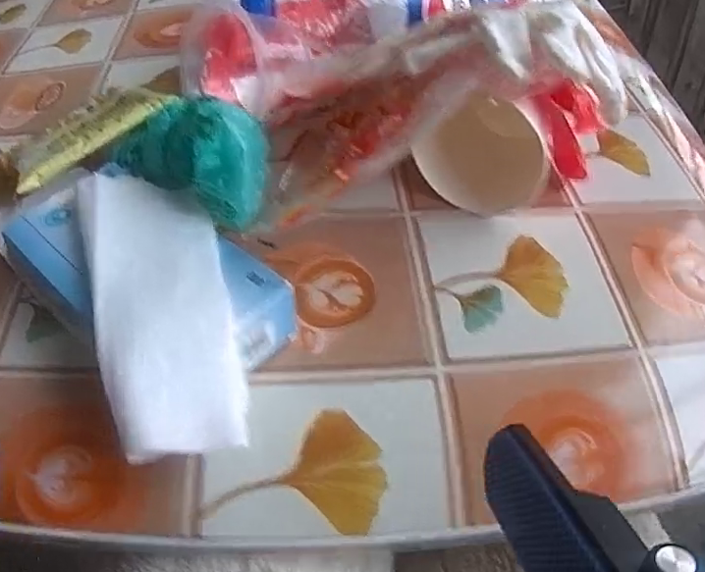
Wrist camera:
Operator: The green wad near (207, 153) and the paper cup near (479, 153): which of them is farther from the lens? Use a full sentence.
Robot: Of the green wad near (207, 153) and the paper cup near (479, 153), the camera is farther from the paper cup.
Operator: How far is the paper cup near (479, 153) to the yellow wrapper near (84, 129)? Use a full sentence.
Robot: The distance from the paper cup near (479, 153) to the yellow wrapper near (84, 129) is 8.2 in.
Operator: does the blue tissue pack near (45, 246) exceed 20 in in distance from the camera
Return a boolean.
Robot: False
Operator: Compute the depth of the white tissue near (163, 315) in camera coordinates. Use a full sentence.
Robot: From the viewpoint of this photo, the white tissue near (163, 315) is 8.4 in away.
Operator: camera to the yellow wrapper near (84, 129) longer than camera to the table near (528, 393)? Return a boolean.
Robot: True
Operator: What distance separates the point at (524, 147) from the camera? Use a full sentence.
Robot: The range from the camera to the point at (524, 147) is 11.1 in.
Operator: is the point at (410, 37) nearer to camera compared to the point at (624, 493)
Return a boolean.
Robot: False
Operator: Camera distance of the point at (0, 270)? Use a full sentence.
Robot: From the lens, the point at (0, 270) is about 10.7 in away.
